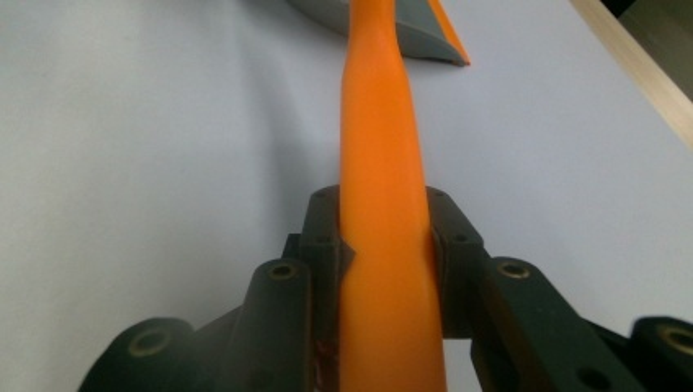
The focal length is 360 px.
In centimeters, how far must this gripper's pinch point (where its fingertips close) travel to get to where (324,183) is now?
6.0

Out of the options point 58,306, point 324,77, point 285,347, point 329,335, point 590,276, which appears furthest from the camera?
point 324,77

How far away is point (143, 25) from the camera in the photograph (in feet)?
0.65

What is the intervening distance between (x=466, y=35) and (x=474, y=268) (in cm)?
24.7

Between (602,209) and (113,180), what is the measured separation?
0.25 metres

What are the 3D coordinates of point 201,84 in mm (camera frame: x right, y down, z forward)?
(-75, -58, 185)

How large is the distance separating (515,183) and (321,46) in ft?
0.47

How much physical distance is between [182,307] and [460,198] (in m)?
0.14

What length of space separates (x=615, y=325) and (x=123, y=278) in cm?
20.8

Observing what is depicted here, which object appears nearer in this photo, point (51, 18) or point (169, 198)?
point (169, 198)

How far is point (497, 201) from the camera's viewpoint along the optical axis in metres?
0.19

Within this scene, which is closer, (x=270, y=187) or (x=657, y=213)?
(x=270, y=187)

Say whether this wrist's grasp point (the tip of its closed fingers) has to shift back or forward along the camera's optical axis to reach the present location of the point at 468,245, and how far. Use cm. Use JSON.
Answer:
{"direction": "back", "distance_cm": 3.9}

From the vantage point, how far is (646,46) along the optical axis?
1.21 m

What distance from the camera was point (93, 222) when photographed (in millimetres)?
136

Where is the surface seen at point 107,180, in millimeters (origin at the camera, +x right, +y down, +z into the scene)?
(-99, -6, 146)

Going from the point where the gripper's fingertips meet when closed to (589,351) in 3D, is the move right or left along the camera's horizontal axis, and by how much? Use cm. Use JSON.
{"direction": "right", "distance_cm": 2.4}

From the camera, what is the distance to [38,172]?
5.58 inches

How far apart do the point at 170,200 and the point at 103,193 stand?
0.03 m

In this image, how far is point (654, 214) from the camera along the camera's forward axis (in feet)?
0.68

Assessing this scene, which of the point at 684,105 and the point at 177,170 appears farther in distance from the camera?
the point at 684,105

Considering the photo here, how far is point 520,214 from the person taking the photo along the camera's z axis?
18.4 centimetres

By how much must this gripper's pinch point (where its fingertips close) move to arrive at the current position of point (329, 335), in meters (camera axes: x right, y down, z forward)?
(-0.012, 0.024, -0.036)

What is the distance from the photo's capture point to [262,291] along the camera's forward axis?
64 mm

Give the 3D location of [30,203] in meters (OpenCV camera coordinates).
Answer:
(-0.121, 0.003, 0.135)

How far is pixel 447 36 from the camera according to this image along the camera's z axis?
0.25m

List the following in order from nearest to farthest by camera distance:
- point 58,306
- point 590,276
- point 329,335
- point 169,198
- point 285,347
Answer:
point 285,347 < point 329,335 < point 58,306 < point 169,198 < point 590,276
